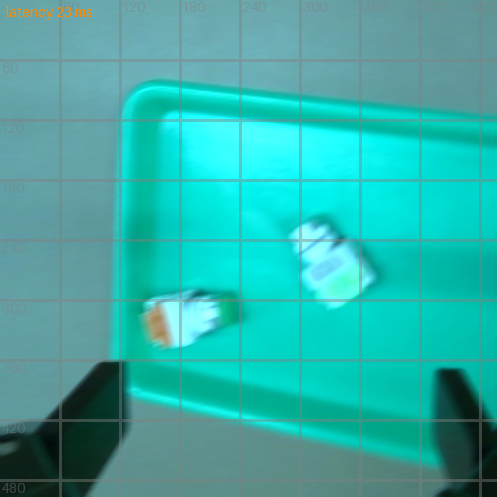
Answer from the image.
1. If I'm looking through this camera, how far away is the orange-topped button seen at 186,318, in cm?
39.3
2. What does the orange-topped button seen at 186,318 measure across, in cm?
3.9
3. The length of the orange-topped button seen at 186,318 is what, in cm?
6.8
